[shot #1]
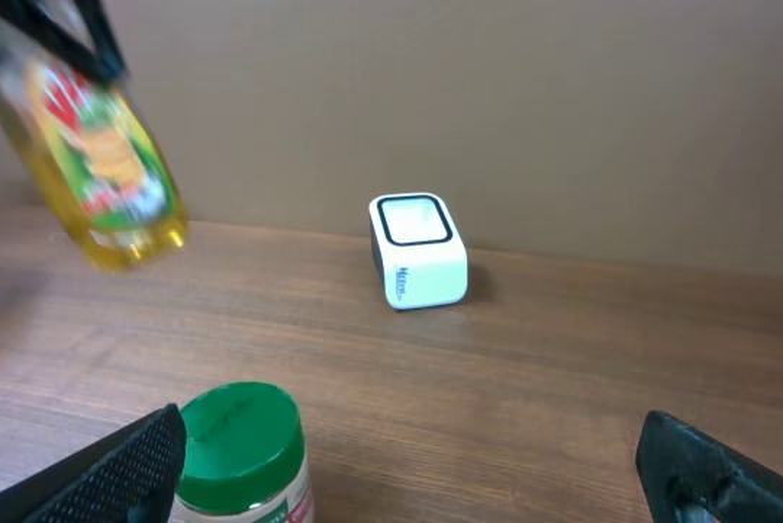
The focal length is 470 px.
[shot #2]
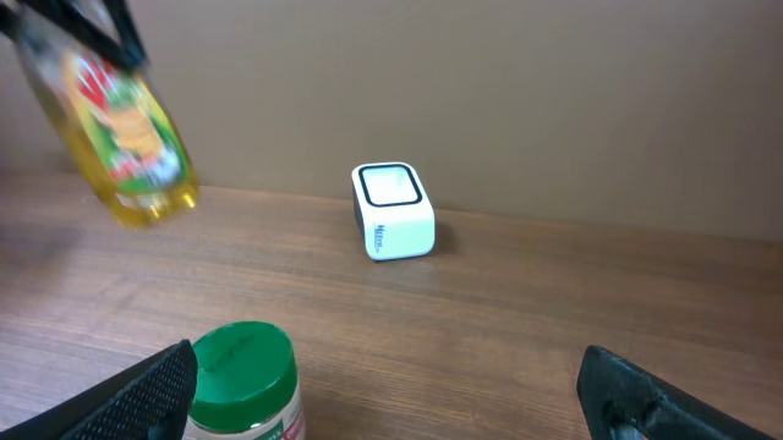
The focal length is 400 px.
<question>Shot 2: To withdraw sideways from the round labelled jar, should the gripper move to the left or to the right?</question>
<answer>right</answer>
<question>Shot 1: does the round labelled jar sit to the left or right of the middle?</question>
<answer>left</answer>
